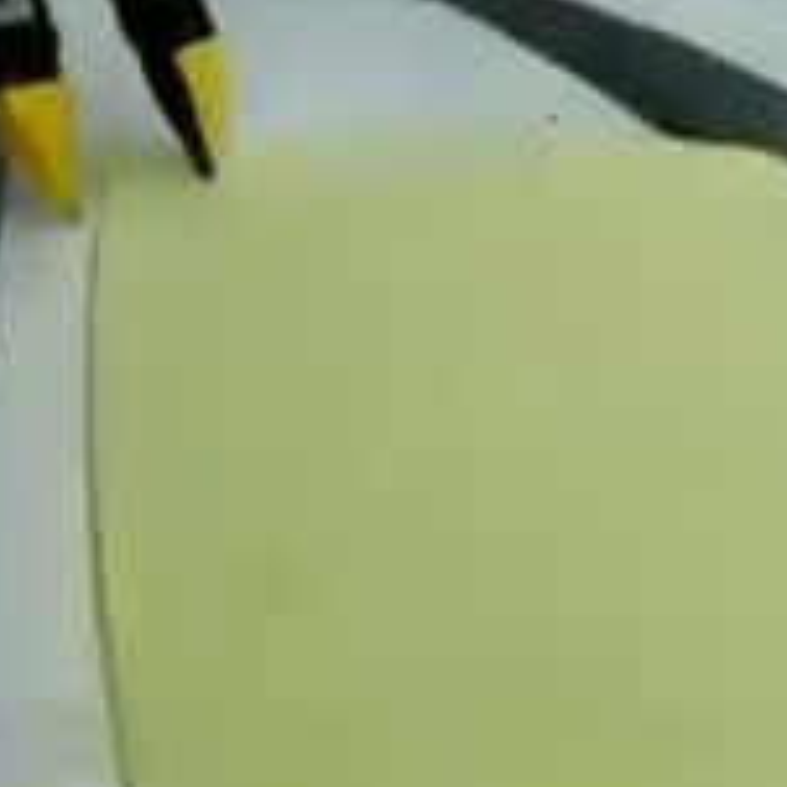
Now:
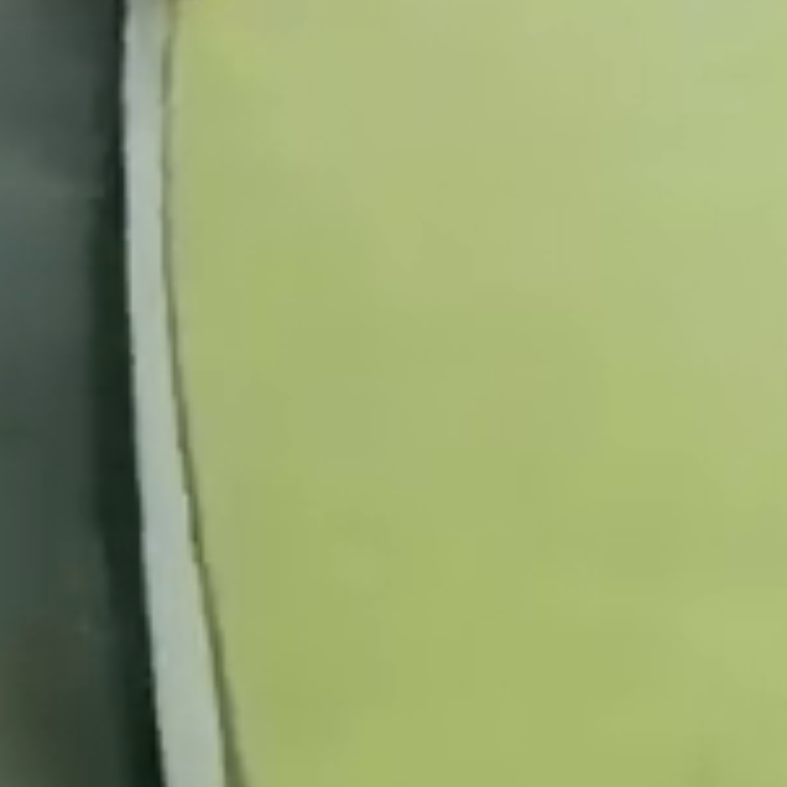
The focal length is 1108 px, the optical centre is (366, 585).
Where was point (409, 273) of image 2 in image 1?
[252, 476]
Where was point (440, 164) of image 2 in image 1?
[295, 373]
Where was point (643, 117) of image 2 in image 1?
[493, 335]
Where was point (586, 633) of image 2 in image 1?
out of view
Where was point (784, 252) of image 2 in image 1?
[611, 468]
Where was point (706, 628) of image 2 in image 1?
out of view
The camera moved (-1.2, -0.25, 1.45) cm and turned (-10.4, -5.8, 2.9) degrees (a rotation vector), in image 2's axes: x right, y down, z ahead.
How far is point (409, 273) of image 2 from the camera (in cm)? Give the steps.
Same point in image 1: (252, 476)
Lens distortion: too large to triangulate
Estimated depth ≈ 22.6 cm
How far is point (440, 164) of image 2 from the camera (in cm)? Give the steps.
Same point in image 1: (295, 373)
Lens distortion: too large to triangulate
Estimated depth ≈ 25.0 cm
